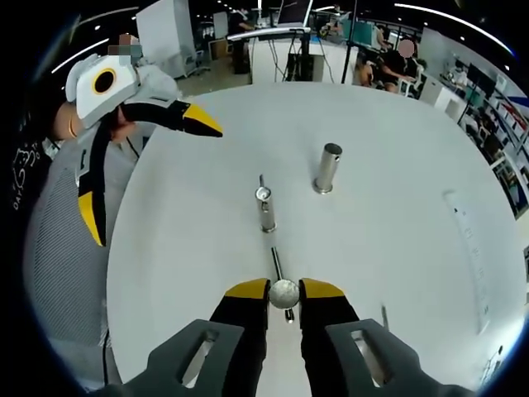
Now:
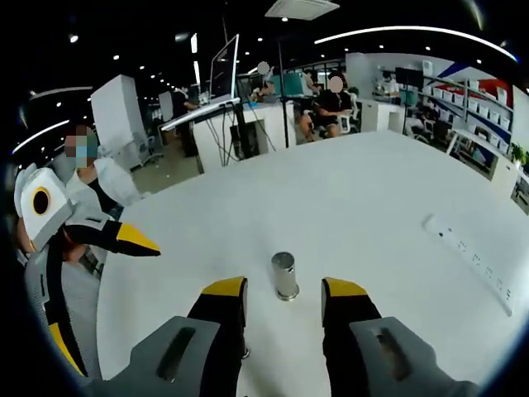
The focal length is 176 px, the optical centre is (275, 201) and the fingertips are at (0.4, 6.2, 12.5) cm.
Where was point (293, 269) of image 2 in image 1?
[338, 158]
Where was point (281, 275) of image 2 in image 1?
[326, 164]
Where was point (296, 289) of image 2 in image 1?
[330, 186]
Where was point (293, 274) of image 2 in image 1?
[336, 166]
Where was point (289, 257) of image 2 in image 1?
[338, 149]
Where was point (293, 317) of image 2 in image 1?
[322, 209]
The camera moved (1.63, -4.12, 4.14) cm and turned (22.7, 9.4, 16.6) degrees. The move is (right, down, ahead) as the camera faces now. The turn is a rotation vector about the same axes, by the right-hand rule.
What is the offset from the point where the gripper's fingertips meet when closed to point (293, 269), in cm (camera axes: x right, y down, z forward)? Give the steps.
Same point in image 1: (338, 158)
Lens distortion: too large to triangulate
Estimated depth ≈ 14.0 cm
Right of the camera ≈ 1.5 cm
Down from the camera ≈ 5.7 cm
From the fingertips = (right, down, depth) - fingertips = (1.5, 5.7, 14.0) - (0.4, 6.2, 12.5) = (1.1, -0.5, 1.5) cm
Would closing now pinch that exact spot? maybe
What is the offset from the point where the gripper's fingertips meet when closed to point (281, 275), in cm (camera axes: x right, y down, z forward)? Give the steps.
Same point in image 1: (326, 164)
Lens distortion: too large to triangulate
Estimated depth ≈ 13.9 cm
Right of the camera ≈ 0.5 cm
Down from the camera ≈ 6.2 cm
From the fingertips = (right, down, depth) - fingertips = (0.5, 6.2, 13.9) - (0.4, 6.2, 12.5) = (0.1, 0.0, 1.4) cm
Would closing now pinch that exact spot? maybe
